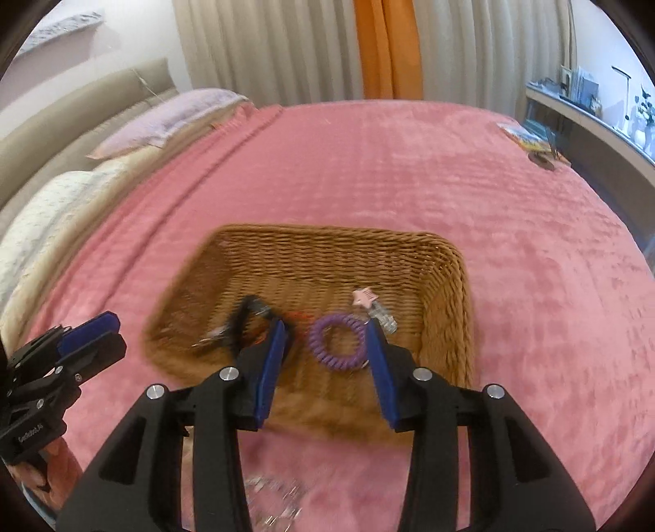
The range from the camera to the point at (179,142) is 70.7 cm.
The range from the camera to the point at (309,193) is 43.4 cm.
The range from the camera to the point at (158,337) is 20.3 cm.
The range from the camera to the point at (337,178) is 46.2 cm.
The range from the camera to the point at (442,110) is 81.7 cm.
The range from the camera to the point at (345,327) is 22.5 cm.
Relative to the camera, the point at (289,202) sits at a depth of 42.1 cm.
